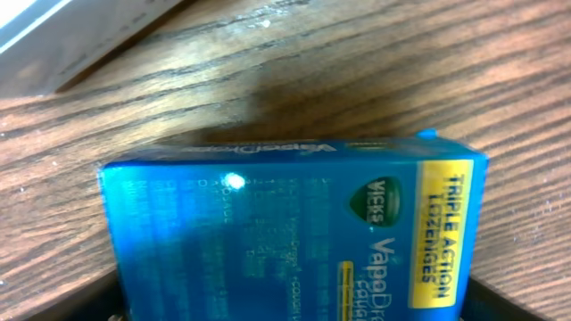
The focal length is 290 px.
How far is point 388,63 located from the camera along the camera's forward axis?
81 mm

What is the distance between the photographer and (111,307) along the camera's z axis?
0.068 m

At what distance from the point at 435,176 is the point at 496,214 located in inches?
2.12

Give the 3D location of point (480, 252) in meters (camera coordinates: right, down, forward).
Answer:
(0.067, 0.032, 0.097)

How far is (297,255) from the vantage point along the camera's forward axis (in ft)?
0.206

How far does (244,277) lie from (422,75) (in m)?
0.072

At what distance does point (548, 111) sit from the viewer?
0.278ft

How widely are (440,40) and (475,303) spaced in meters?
0.066

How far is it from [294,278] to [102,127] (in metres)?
0.070

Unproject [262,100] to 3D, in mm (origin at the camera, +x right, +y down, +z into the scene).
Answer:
(-6, -17, 84)

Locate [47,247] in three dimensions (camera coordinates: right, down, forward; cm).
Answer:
(-7.9, 2.9, 9.6)

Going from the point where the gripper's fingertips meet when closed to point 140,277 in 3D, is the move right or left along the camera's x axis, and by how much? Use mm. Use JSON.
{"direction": "left", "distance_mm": 32}

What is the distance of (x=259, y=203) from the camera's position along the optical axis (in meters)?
0.060

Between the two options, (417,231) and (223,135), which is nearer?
(417,231)

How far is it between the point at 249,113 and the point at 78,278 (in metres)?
0.083

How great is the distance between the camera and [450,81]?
0.082m

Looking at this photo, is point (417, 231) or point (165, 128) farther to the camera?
point (165, 128)

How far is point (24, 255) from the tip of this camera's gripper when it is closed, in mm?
87

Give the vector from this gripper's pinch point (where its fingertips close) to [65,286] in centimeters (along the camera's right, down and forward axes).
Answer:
(-7.6, 1.0, 0.5)

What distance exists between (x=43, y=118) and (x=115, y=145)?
0.022 m

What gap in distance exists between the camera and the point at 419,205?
0.060 metres

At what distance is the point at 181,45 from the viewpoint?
0.079 m

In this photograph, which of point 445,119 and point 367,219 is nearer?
point 367,219

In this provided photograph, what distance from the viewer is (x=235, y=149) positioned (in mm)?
75
